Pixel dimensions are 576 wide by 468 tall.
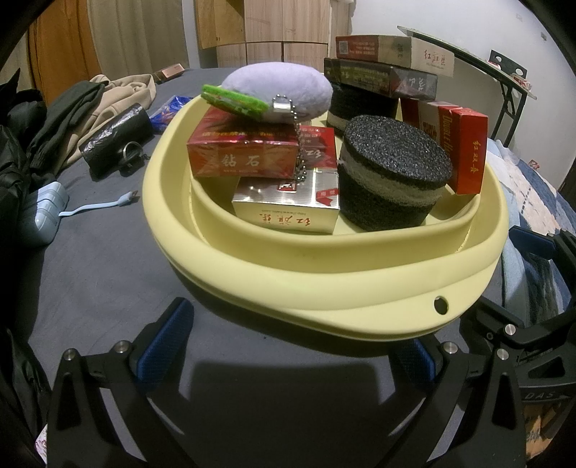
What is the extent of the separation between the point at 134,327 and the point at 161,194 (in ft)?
0.236

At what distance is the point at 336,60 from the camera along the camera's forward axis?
0.123 m

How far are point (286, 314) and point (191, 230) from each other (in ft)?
0.221

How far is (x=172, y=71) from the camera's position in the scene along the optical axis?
12.08 inches

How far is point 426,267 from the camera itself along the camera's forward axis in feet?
0.236

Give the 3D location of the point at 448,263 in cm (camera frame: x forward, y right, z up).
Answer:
(7.3, 6.6, -1.1)

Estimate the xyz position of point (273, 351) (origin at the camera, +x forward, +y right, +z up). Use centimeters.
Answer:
(9.2, -0.6, -5.2)

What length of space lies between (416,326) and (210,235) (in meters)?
0.098

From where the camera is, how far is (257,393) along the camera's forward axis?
0.080 m

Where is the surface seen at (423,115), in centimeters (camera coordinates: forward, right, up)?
(11.1, 9.3, 8.3)

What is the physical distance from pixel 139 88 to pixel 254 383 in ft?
1.322

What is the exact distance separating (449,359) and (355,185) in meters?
0.091

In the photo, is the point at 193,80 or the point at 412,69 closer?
the point at 412,69

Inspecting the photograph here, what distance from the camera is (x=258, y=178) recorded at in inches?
4.41

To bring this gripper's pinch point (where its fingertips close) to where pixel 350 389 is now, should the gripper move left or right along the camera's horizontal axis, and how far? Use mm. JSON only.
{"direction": "right", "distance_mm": 29}

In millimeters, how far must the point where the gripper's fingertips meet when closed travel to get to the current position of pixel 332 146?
97

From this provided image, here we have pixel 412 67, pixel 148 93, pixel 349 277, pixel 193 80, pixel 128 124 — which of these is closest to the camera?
pixel 349 277

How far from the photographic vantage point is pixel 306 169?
4.64 inches

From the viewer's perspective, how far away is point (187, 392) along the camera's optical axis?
77 millimetres

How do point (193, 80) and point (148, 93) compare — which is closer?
point (148, 93)

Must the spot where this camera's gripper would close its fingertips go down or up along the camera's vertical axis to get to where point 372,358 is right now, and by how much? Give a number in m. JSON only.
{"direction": "down", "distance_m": 0.023}

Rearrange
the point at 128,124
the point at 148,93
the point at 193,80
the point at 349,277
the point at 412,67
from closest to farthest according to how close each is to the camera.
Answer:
the point at 349,277 < the point at 412,67 < the point at 128,124 < the point at 148,93 < the point at 193,80

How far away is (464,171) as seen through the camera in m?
0.098

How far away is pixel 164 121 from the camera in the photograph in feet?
0.598

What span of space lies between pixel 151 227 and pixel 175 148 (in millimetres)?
64

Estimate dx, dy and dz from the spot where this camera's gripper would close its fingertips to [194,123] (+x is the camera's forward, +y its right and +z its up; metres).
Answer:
(0.015, -0.072, 0.123)

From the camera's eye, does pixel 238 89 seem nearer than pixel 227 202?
Yes
